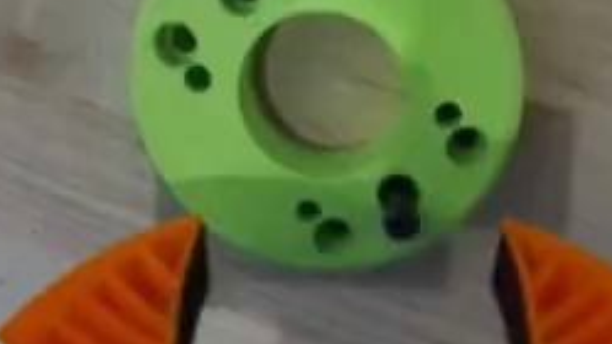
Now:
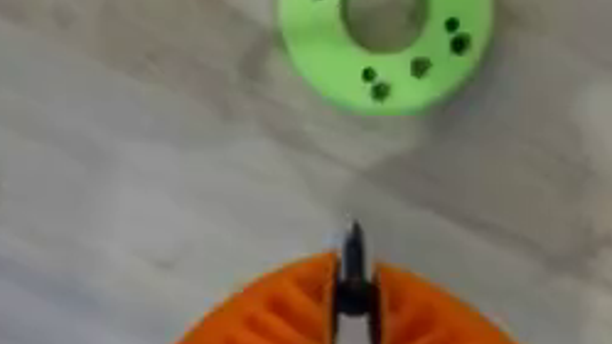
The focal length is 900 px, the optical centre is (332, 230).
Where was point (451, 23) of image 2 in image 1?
[444, 111]
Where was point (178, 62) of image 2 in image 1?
[6, 189]
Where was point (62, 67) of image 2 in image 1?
out of view
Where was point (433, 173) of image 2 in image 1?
[444, 333]
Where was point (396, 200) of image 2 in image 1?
out of view
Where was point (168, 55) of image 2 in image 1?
out of view
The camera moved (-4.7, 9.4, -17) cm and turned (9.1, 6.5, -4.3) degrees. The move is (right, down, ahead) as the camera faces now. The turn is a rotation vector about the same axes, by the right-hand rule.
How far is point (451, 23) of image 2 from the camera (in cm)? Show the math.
In image 1: (444, 111)
Lens distortion: small
Without the rotation = (444, 111) rotated by (-9.1, -6.5, 4.3) degrees = (344, 260)
Shift in y = 260 - 23 = 237 px
Pixels from centre = 260 - 230 = 30 px
Depth = (focal length * move down - pixels from centre * move ahead) / shift = (900 * 9.4 - 30 * (-17)) / 237 = (8460 - (-510)) / 237 = 8970 / 237 = 37.8 cm
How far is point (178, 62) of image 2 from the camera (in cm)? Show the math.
In image 1: (6, 189)
Lens distortion: small
Without the rotation = (6, 189) rotated by (-9.1, -6.5, 4.3) degrees = (-118, 304)
Shift in x = -118 - 178 = -296 px
Pixels from centre = -118 - 332 = -450 px
Depth = (focal length * move right - pixels from centre * move ahead) / shift = (900 * (-4.7) - (-450) * (-17)) / (-296) = (-4230 - 7650) / (-296) = -11880 / (-296) = 40.1 cm
